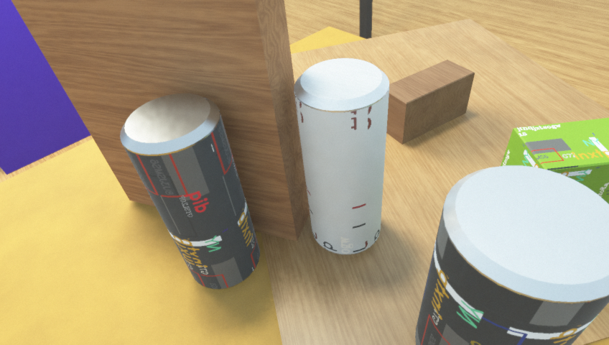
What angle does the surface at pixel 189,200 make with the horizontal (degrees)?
90 deg

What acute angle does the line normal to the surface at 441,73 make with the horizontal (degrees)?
90 deg

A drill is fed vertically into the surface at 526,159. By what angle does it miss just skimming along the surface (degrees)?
0 deg

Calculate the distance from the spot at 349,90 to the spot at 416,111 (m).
0.172 m

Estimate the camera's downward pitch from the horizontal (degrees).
43 deg

